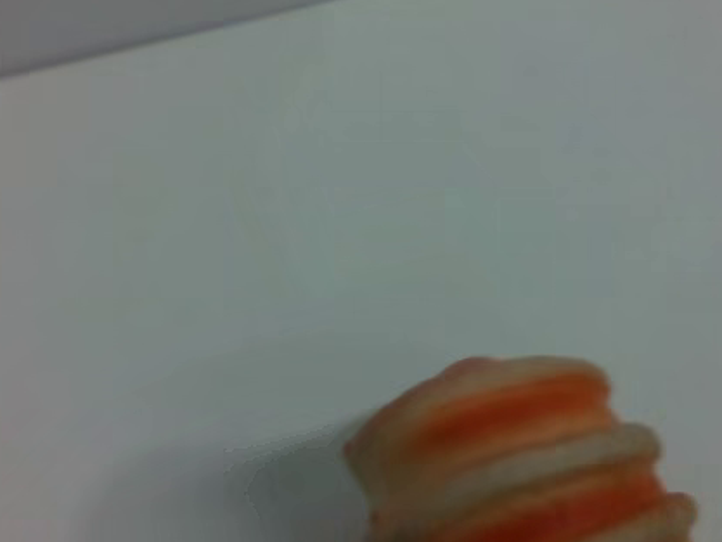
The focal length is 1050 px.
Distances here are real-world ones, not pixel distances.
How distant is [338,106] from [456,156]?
41 mm

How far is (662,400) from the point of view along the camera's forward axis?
0.288 metres

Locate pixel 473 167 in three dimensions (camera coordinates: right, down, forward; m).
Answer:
(0.035, -0.032, 0.326)

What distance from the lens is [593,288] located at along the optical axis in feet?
1.005

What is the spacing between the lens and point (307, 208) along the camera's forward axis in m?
0.317

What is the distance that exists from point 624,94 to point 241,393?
0.517 feet

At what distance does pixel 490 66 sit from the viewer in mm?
346

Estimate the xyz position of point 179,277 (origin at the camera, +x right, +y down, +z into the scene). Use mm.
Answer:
(-53, 2, 304)

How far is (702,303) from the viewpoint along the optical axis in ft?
0.999

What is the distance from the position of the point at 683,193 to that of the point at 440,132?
75 millimetres

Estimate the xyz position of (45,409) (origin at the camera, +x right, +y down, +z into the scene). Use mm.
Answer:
(-85, 37, 282)

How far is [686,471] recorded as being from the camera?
0.277 m

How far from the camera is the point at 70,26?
31.6 centimetres

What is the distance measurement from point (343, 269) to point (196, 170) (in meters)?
0.057

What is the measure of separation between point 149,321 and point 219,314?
0.064 ft

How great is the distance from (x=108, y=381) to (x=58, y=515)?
0.126 ft

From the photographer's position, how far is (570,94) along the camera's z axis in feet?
1.121

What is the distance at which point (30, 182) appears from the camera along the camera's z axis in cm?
31.8
